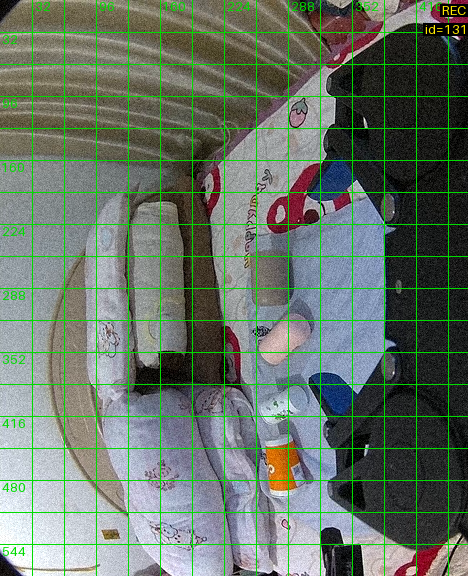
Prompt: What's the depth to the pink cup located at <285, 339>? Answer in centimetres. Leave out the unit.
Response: 47.4

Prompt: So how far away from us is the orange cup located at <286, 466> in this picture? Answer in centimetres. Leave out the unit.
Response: 45.0

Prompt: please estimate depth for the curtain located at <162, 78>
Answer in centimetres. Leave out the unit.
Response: 66.8

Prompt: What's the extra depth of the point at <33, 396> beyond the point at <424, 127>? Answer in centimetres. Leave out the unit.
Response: 69.4

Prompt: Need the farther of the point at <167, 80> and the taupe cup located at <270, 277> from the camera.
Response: point at <167, 80>

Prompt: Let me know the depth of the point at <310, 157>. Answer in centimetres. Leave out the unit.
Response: 51.4

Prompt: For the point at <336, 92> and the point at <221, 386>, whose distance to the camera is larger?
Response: point at <221, 386>

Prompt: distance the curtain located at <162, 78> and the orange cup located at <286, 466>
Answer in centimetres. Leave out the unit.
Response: 114.9

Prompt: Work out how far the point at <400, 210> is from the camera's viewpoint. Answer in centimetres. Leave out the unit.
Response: 5.3

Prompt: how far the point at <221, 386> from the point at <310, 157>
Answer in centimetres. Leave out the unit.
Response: 60.9

